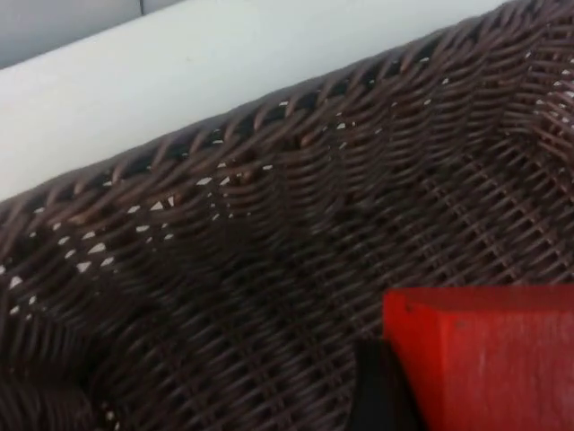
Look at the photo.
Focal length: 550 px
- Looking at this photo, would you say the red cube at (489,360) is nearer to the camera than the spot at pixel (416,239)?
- yes
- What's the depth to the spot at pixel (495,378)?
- approx. 87 mm
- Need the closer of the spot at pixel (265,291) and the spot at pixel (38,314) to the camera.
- the spot at pixel (38,314)
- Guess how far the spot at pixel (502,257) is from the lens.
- approx. 235 mm
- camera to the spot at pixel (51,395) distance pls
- approx. 170 mm
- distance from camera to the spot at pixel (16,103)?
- approx. 240 mm
